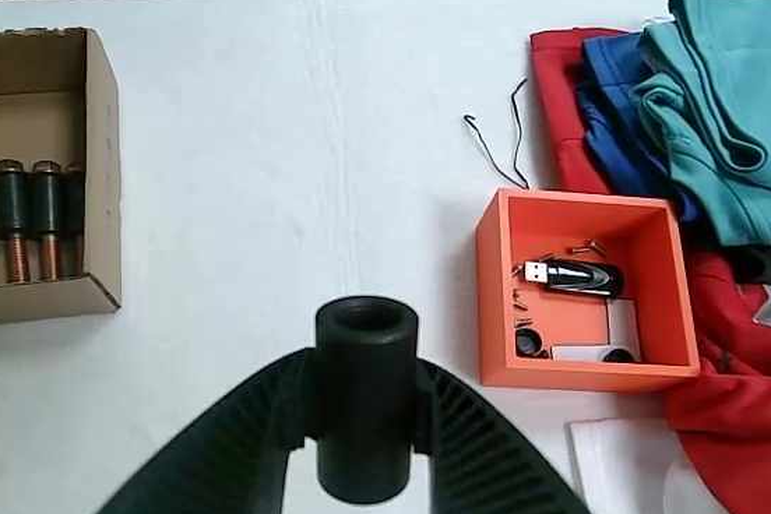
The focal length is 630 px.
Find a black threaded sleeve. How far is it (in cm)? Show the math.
Location: (365, 423)
Endpoints: (311, 401), (419, 399)
Size in pixels = sqrt((419 - 311)^2 + (401 - 399)^2) = 108 px
True size ≈ 2.3 cm
Distance from the camera = focal length * true size / size in pixels = 630 * 2.3 / 108 = 13.4 cm
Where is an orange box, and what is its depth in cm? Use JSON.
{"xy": [497, 292], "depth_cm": 33.8}
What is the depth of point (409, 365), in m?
0.127
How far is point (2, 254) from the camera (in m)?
0.359
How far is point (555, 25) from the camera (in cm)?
45.6
